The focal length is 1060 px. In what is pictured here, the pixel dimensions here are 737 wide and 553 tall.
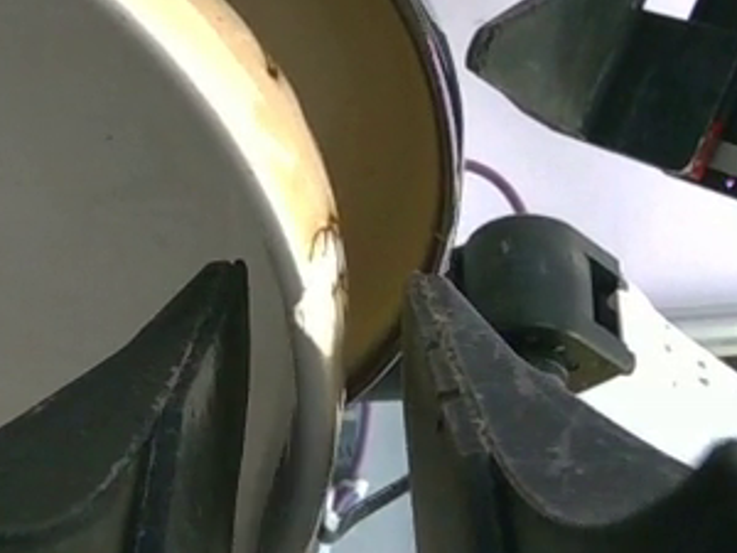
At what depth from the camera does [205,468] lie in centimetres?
10.3

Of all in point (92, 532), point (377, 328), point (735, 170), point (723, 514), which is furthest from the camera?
point (735, 170)

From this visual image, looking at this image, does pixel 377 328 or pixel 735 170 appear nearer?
pixel 377 328

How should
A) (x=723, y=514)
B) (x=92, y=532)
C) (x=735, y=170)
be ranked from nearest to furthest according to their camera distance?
(x=723, y=514) < (x=92, y=532) < (x=735, y=170)

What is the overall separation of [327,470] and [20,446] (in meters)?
0.049

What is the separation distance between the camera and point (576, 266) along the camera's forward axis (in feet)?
1.668

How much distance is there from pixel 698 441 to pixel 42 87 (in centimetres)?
46.2

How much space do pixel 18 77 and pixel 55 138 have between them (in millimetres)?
10

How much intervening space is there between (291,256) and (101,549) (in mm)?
49

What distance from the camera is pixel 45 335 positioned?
164 mm

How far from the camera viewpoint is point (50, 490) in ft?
0.238

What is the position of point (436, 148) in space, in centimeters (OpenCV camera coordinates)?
(1.1, -2.1, 16.8)

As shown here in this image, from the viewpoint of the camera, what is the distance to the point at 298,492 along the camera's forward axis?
12.6 centimetres

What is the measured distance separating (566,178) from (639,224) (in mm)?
71

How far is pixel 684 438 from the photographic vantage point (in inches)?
20.98

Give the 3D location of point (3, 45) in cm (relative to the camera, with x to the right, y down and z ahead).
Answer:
(-4.9, -3.1, 13.8)

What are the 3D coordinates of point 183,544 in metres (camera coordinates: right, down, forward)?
(-0.015, 0.022, 0.090)

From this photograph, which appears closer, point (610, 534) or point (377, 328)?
point (610, 534)

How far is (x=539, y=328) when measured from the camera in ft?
1.589

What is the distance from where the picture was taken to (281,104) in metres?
0.120

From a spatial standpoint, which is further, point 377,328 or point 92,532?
point 377,328

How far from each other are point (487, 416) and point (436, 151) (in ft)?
0.272

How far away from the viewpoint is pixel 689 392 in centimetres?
54.6
